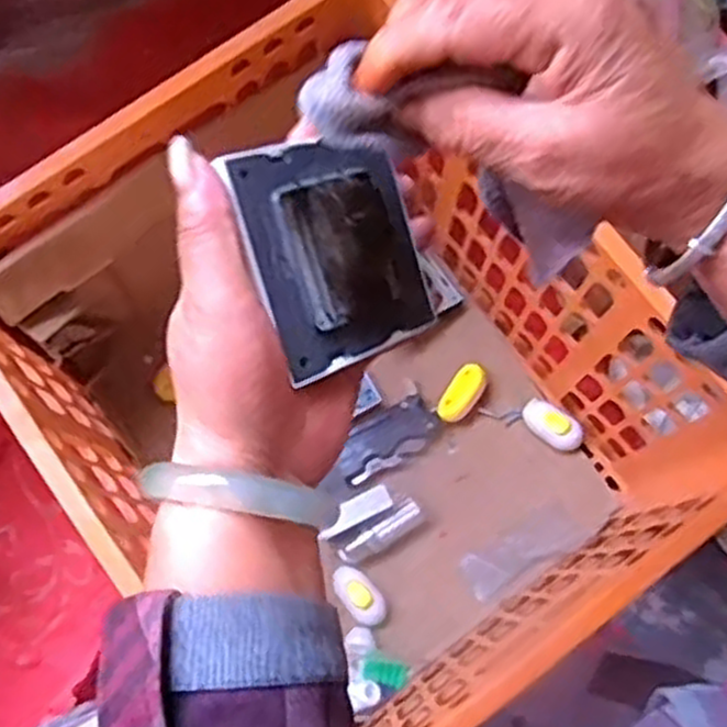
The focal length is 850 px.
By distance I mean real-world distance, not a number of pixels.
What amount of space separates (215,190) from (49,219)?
1.199 ft

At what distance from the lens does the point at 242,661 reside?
0.28 meters

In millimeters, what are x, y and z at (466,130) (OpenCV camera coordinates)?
(33, -76, 281)

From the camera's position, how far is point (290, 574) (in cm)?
30.5

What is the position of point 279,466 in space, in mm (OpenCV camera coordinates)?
(-31, 37, 308)

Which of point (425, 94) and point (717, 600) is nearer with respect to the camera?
point (425, 94)

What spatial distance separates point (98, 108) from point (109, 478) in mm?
526

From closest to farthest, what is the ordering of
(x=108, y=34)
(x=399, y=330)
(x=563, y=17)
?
(x=563, y=17)
(x=399, y=330)
(x=108, y=34)

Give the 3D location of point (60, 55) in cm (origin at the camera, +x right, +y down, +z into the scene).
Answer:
(-33.0, -33.5, 93.6)

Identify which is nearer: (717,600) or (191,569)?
(191,569)

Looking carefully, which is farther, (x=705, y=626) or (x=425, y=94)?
(x=705, y=626)

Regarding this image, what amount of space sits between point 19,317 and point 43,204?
90 mm

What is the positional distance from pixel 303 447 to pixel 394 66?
138 mm

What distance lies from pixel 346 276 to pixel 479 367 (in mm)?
508

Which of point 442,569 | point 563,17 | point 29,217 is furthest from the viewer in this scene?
point 442,569

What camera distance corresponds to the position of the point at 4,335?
63.1cm

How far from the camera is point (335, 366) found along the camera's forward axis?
0.33 metres

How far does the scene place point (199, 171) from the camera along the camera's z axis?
29.6 centimetres

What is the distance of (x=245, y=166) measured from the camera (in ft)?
1.01

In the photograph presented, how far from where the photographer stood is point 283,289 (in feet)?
1.03

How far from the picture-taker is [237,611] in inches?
11.08

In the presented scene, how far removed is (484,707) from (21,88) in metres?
0.81

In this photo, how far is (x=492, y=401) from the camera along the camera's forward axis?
825 mm
